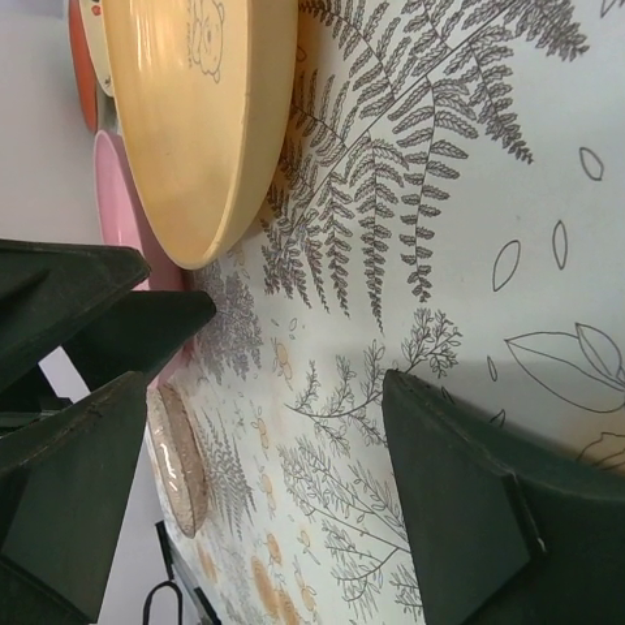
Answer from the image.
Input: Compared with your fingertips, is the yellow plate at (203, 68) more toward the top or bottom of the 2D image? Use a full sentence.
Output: The yellow plate at (203, 68) is nearer the top of the 2D image than the fingertips.
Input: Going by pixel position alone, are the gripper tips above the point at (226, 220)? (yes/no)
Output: No.
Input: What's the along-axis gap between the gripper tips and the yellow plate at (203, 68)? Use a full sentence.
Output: Only counting the approach direction, the yellow plate at (203, 68) is forward of the fingertip plane by 15 centimeters.
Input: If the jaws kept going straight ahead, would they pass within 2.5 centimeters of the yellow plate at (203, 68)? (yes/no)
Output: No.
